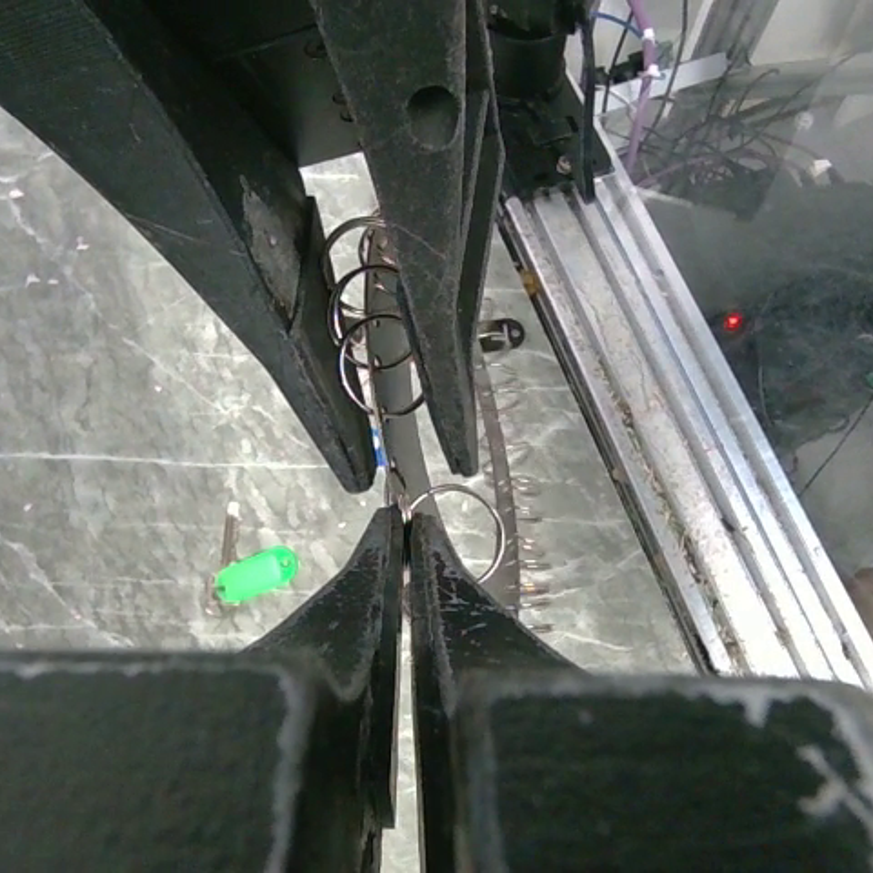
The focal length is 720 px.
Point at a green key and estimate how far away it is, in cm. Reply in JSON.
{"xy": [270, 568], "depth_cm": 42.0}
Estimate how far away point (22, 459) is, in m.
0.45
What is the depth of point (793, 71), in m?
0.54
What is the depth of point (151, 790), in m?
0.03
